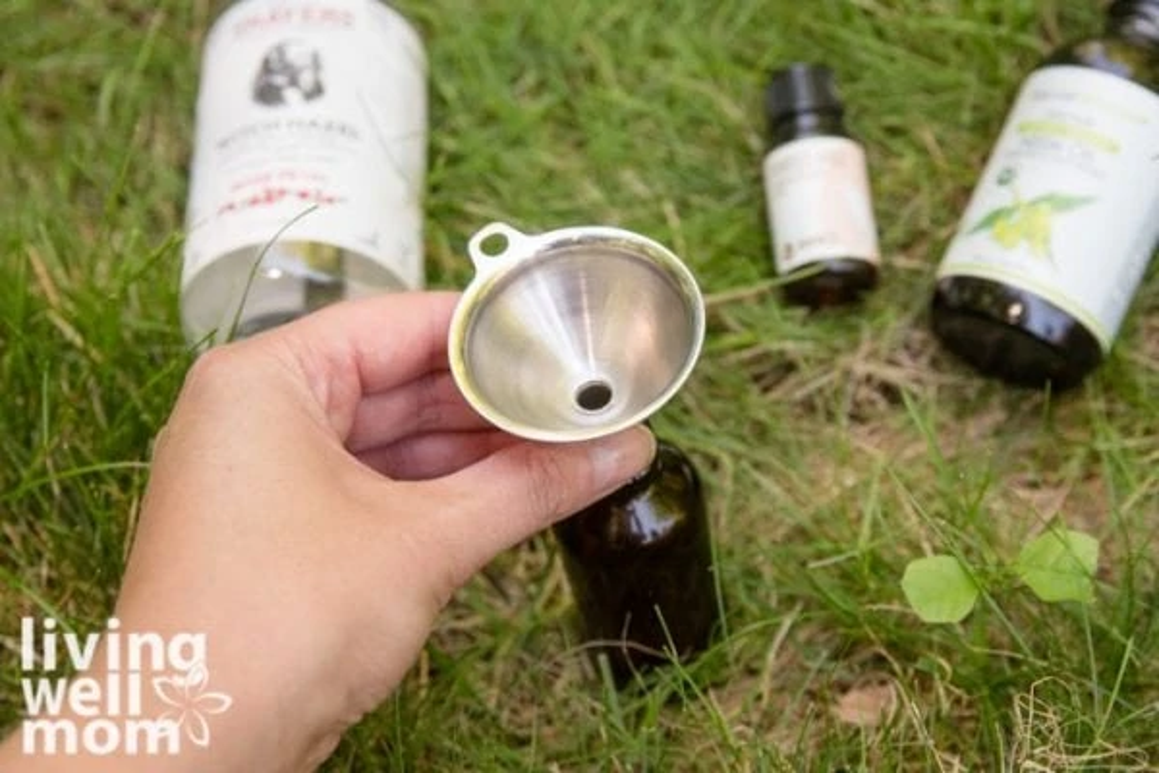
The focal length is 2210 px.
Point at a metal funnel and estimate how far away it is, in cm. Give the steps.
Position in the image: (572, 331)
Edges: (449, 343), (704, 317)
Size in the image = sqrt((704 - 449)^2 + (343 - 317)^2) = 256 px
True size ≈ 5.6 cm
Distance from the camera = focal length * true size / size in the image = 2210 * 5.6 / 256 = 48.3 cm
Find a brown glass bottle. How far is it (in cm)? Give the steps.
Position in the image: (644, 569)
Edges: (626, 681), (661, 441)
Size in the image = sqrt((661 - 626)^2 + (681 - 441)^2) = 243 px
True size ≈ 5.8 cm
Distance from the camera = focal length * true size / size in the image = 2210 * 5.8 / 243 = 52.7 cm
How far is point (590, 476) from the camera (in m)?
0.473
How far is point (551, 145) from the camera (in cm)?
65.8
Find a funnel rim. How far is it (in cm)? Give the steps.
Position in the image: (549, 252)
Edges: (449, 354), (694, 283)
Size in the image = sqrt((694 - 449)^2 + (354 - 283)^2) = 255 px
True size ≈ 5.5 cm
Distance from the camera = focal length * true size / size in the image = 2210 * 5.5 / 255 = 47.7 cm
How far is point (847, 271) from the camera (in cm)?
60.9
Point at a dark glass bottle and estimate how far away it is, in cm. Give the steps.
Position in the image: (818, 192)
Edges: (798, 64), (835, 304)
Size in the image = sqrt((835 - 798)^2 + (304 - 64)^2) = 243 px
True size ≈ 6.7 cm
Distance from the camera = focal length * true size / size in the image = 2210 * 6.7 / 243 = 60.9 cm
